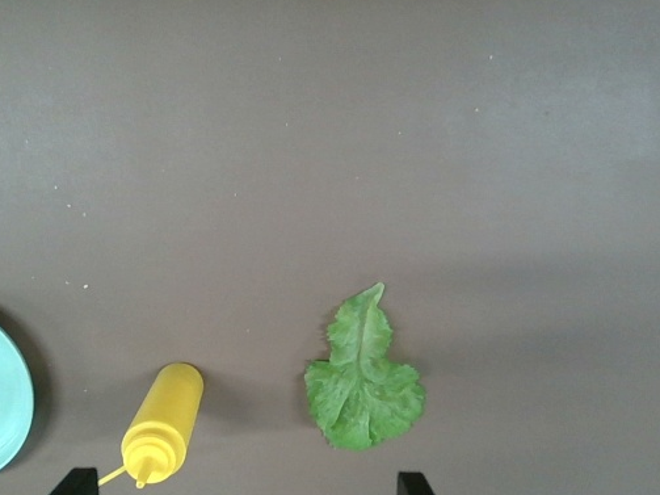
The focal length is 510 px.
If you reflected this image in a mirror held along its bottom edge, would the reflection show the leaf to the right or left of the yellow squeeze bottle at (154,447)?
right
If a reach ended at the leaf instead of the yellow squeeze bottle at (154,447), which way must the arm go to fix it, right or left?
left
